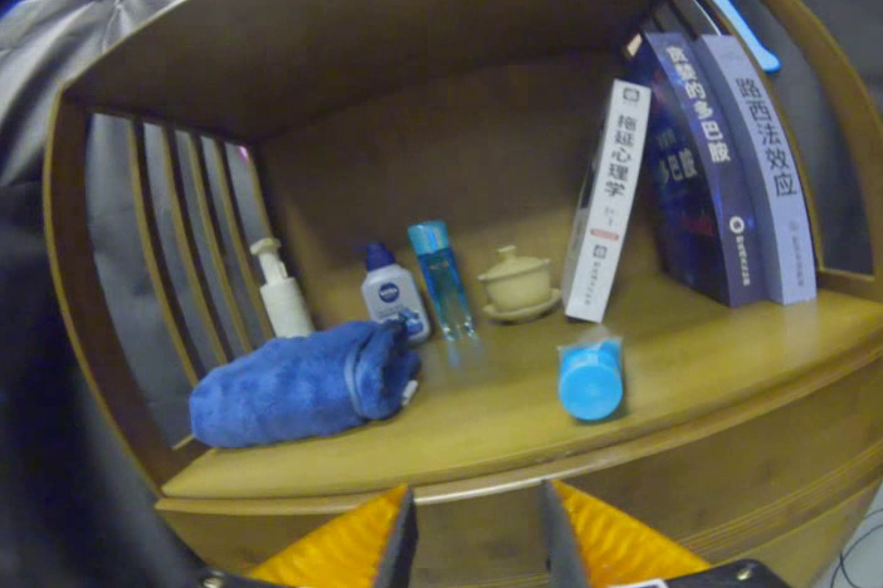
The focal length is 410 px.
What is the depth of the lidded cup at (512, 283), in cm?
41.6
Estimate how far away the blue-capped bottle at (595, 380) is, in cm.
19.9
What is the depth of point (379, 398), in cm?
24.8
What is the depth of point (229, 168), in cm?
41.1
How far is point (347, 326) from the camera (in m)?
0.33
